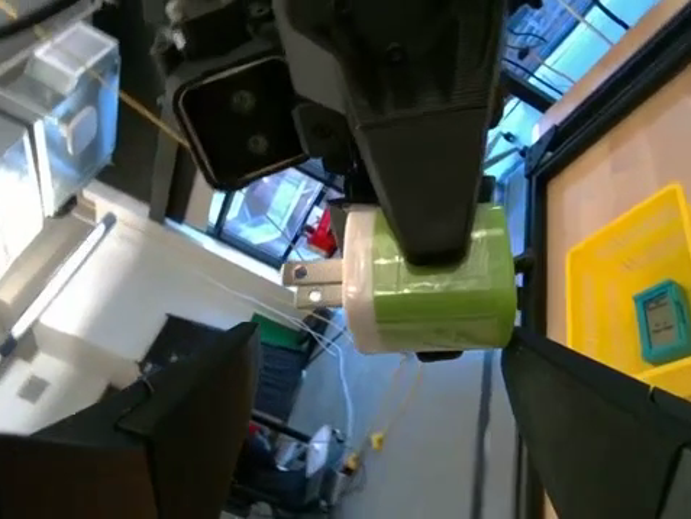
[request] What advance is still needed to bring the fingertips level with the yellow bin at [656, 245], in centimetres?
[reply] 28.0
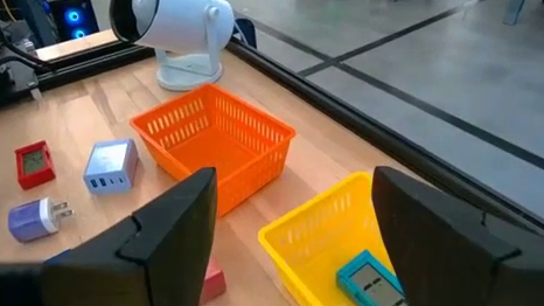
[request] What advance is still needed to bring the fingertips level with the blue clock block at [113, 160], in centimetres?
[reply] 27.0
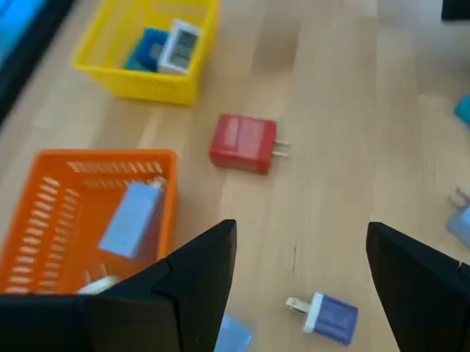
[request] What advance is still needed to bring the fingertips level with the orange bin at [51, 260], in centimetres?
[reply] 11.7
